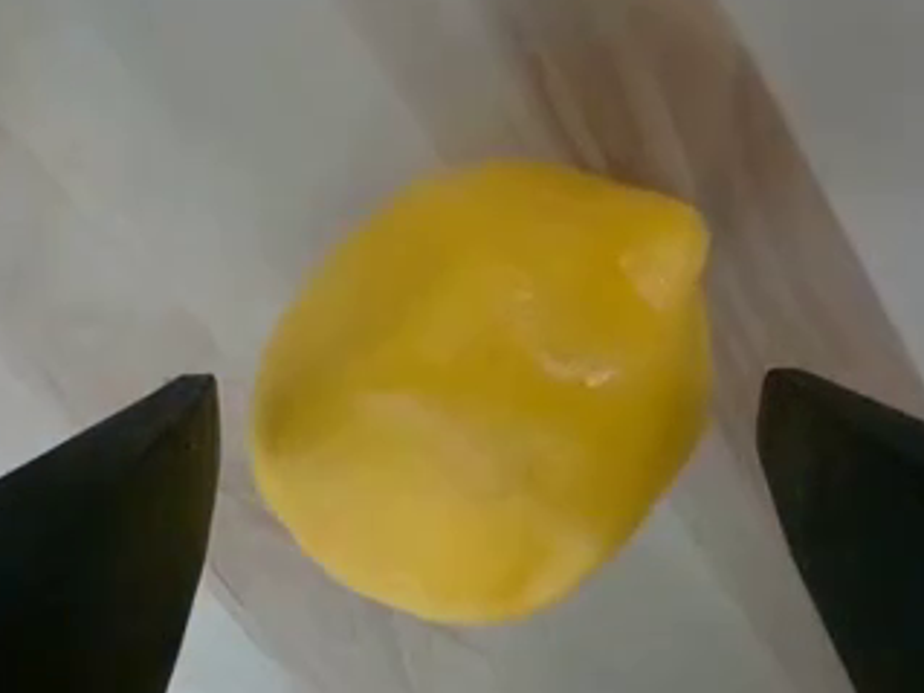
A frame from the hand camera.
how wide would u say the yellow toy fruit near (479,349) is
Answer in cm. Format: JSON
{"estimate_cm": 5.6}
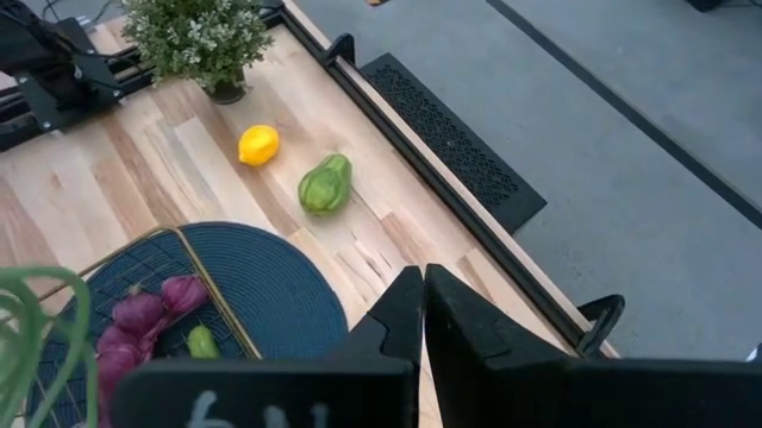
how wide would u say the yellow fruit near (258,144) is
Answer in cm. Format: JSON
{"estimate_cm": 6.2}
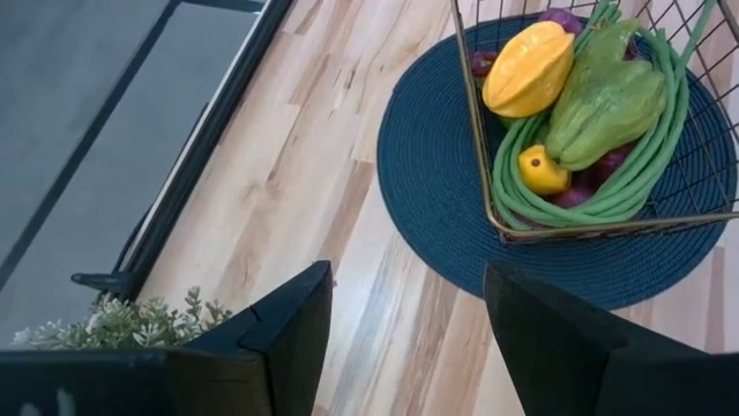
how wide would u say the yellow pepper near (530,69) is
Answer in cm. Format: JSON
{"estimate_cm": 6.9}
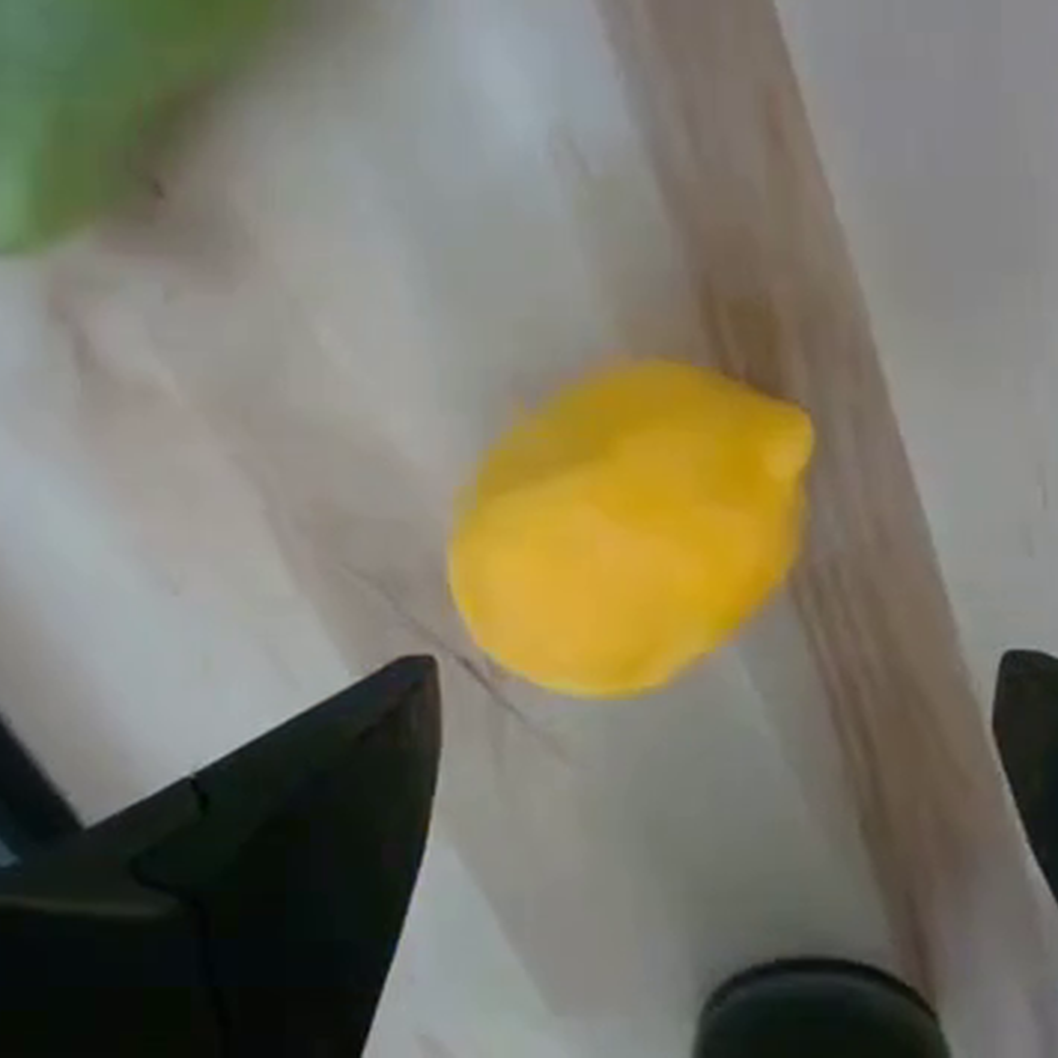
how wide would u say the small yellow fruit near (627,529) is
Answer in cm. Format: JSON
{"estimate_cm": 5.3}
